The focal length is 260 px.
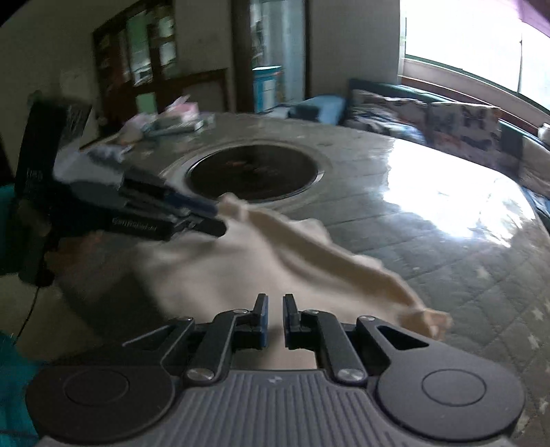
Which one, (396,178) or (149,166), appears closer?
(396,178)

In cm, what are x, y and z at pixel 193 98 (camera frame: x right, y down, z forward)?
(-83.5, -140.0, 218.6)

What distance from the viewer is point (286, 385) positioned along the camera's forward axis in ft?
0.17

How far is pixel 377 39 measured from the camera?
1.43 m

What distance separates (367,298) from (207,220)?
0.509 ft

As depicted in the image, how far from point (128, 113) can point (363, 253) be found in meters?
3.98

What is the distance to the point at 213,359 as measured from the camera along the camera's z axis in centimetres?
6.2

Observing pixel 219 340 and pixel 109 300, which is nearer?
pixel 219 340

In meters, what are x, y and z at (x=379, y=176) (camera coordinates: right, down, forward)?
(0.176, -0.106, 0.403)

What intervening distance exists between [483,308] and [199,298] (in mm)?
282

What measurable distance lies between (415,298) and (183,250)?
21.7 cm

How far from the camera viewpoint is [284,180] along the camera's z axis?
0.39m

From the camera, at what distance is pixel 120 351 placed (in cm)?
5.8

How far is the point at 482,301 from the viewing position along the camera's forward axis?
7.99 inches

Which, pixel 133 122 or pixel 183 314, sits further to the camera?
pixel 133 122

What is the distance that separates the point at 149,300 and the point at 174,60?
9.858ft

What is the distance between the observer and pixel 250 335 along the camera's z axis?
91 millimetres

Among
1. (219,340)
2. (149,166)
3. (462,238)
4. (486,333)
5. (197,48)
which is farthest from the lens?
(197,48)

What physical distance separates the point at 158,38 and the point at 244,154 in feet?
10.63

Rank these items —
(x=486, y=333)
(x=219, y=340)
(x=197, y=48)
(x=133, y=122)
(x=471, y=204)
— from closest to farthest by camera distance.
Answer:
(x=219, y=340) → (x=486, y=333) → (x=471, y=204) → (x=133, y=122) → (x=197, y=48)

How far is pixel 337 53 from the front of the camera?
1.64 m

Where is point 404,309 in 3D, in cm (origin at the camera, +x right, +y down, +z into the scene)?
(10.6, 5.9, 18.8)

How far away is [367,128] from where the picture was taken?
1.52 metres
